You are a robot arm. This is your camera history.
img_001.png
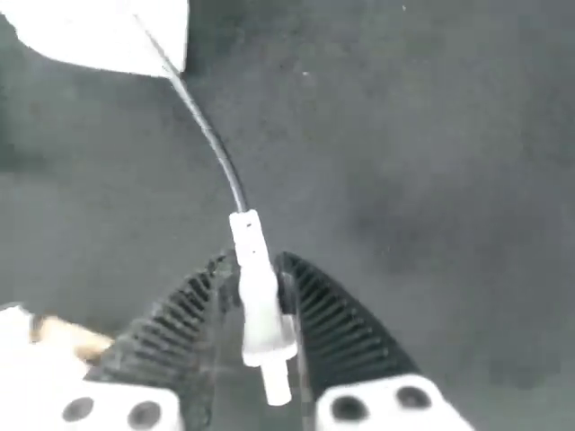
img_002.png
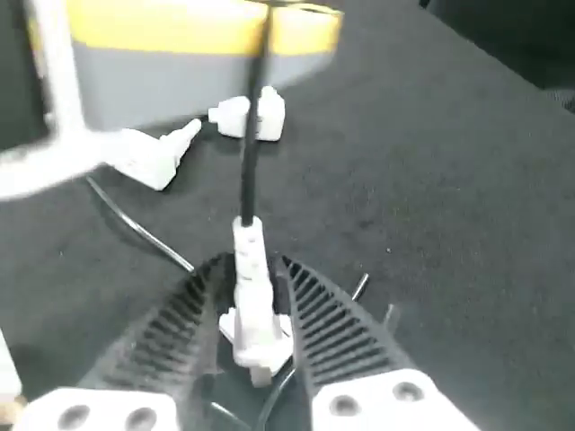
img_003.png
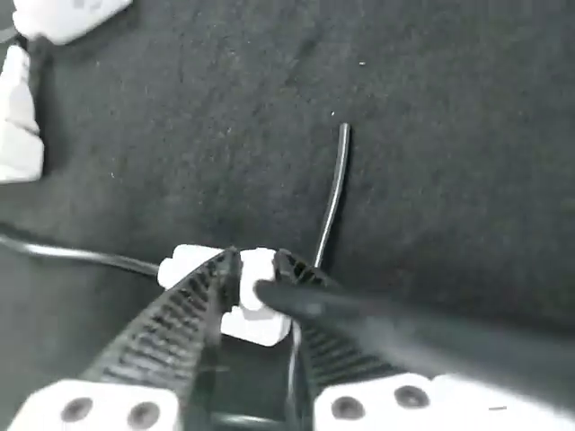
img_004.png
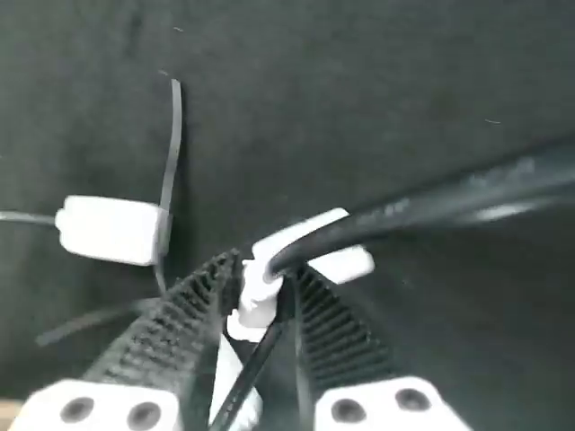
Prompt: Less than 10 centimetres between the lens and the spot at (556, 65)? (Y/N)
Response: N.

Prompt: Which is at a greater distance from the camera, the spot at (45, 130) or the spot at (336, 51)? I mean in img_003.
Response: The spot at (45, 130).

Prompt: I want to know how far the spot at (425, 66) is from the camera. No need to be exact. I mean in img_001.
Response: About 17 centimetres.

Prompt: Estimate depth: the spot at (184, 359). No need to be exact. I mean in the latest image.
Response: About 9 centimetres.

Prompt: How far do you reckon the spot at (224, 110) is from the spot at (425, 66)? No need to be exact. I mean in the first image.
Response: About 8 centimetres.

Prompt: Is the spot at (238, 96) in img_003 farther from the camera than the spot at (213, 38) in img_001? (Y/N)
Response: Y.

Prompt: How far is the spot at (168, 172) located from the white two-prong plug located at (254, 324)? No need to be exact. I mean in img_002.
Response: About 18 centimetres.

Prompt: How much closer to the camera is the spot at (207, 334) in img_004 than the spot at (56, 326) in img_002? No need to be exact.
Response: 13 centimetres.

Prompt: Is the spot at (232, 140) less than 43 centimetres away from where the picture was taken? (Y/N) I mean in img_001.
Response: Y.

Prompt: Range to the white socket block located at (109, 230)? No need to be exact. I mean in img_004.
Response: About 21 centimetres.

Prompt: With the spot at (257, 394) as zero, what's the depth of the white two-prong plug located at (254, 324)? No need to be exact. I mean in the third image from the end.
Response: About -9 centimetres.

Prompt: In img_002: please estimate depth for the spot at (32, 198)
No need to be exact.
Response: About 27 centimetres.

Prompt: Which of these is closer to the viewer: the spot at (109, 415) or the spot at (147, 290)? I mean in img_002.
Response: The spot at (109, 415).

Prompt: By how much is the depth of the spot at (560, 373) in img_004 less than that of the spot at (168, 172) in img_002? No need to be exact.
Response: 9 centimetres.

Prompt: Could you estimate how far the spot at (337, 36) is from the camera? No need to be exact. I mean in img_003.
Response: About 19 centimetres.

